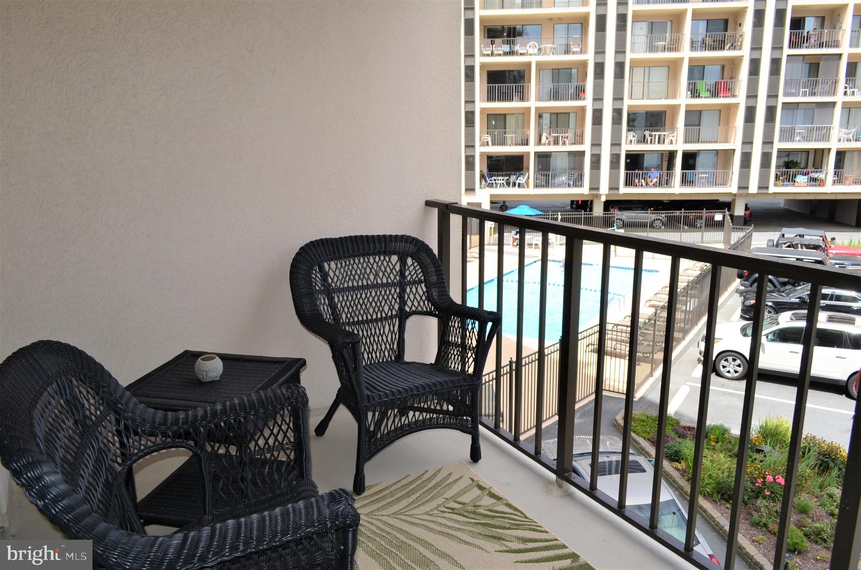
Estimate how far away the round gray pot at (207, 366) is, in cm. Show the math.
Edge pixels: (194, 368), (223, 368)
Actual span ≈ 10.0 cm
Span in pixels = 223 - 194 = 29 px
Focal length ≈ 640 px
Distance from the camera = focal length · actual span / span in pixels = 640 · 10.0 / 29 = 220.7 cm
